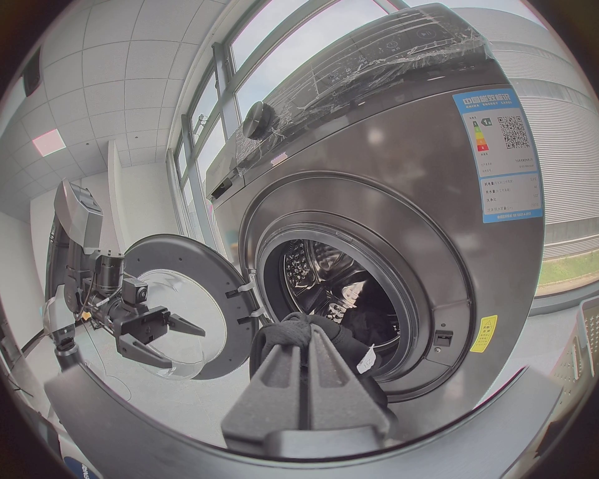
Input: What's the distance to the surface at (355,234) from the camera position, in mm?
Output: 183 millimeters
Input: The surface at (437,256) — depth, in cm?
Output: 12.5 centimeters
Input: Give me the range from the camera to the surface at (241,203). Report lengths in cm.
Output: 30.3 centimeters
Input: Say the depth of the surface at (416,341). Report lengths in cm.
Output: 15.6 centimeters
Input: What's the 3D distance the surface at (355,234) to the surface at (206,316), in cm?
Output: 39.0 centimeters
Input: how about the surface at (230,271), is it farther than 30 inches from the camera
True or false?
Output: false
